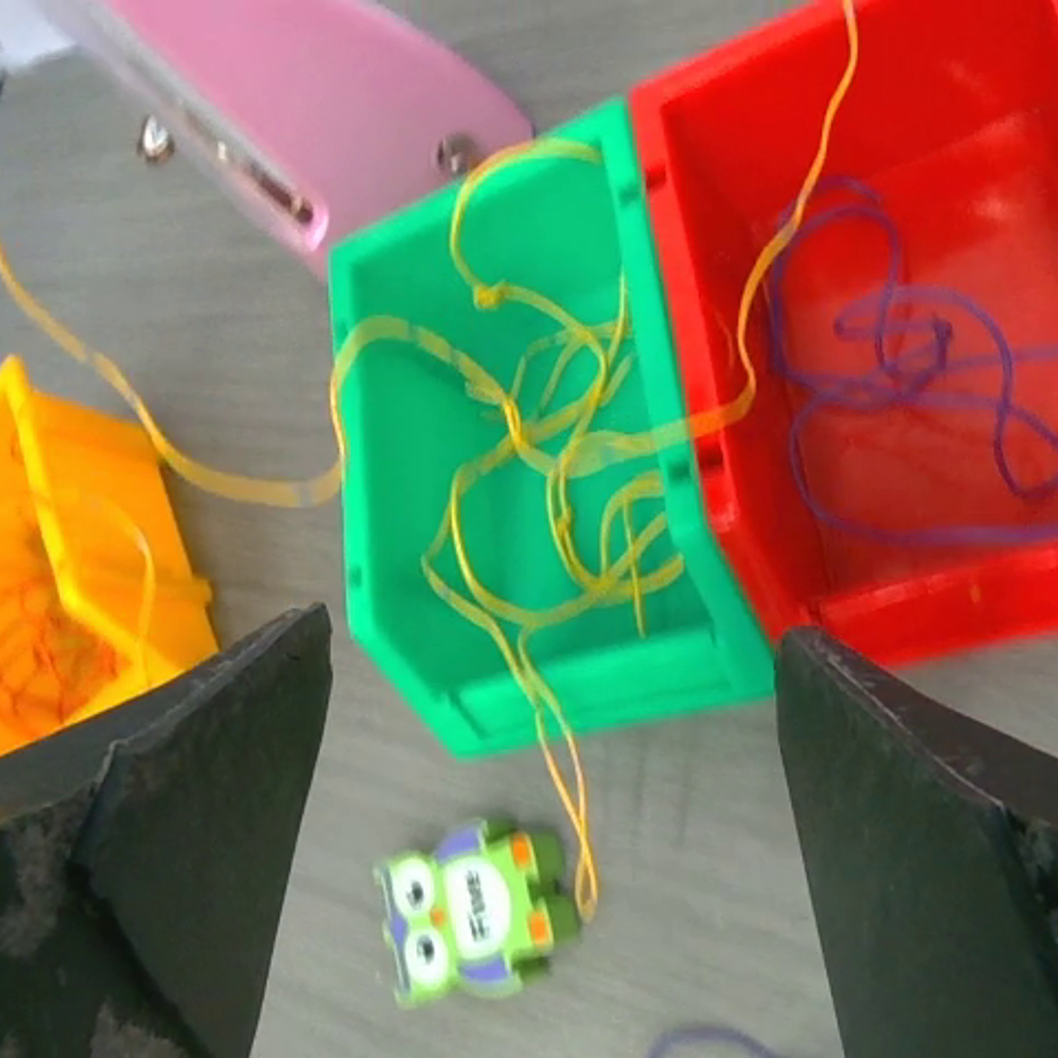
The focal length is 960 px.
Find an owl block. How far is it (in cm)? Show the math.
Pixel: (481, 909)
Endpoints: (465, 828), (494, 995)
Size in pixels = sqrt((494 - 465)^2 + (995 - 828)^2) = 169 px
Actual size: about 5.5 cm
Depth = focal length * actual size / size in pixels = 960 * 5.5 / 169 = 31.2 cm
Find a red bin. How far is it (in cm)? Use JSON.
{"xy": [992, 142], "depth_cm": 30.7}
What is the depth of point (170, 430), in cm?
49.3
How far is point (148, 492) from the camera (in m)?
0.46
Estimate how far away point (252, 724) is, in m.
0.11
